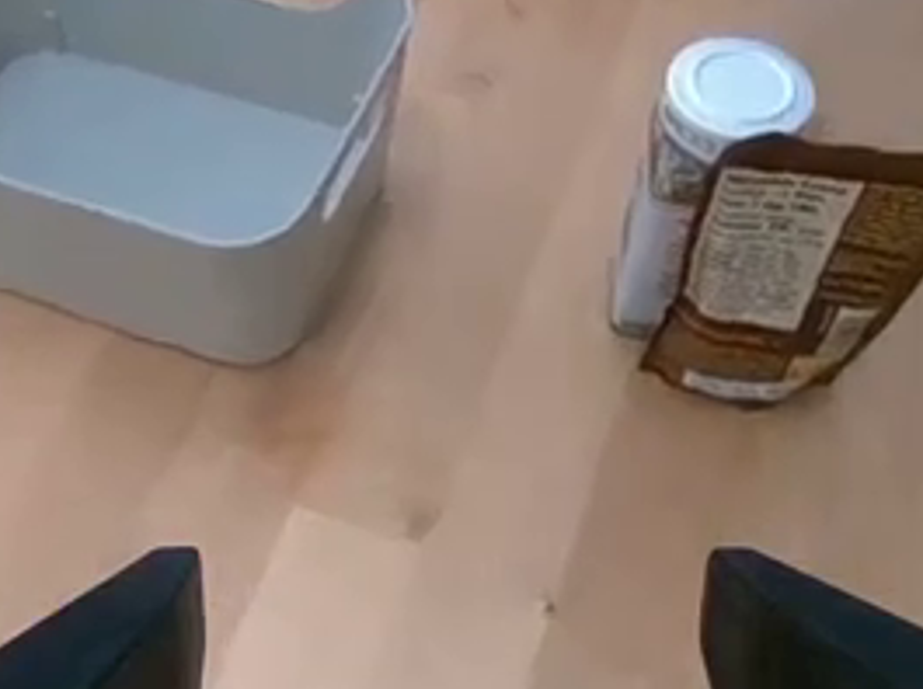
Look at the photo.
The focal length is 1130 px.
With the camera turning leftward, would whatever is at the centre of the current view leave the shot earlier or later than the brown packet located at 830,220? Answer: later
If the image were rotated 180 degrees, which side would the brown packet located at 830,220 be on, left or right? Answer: left
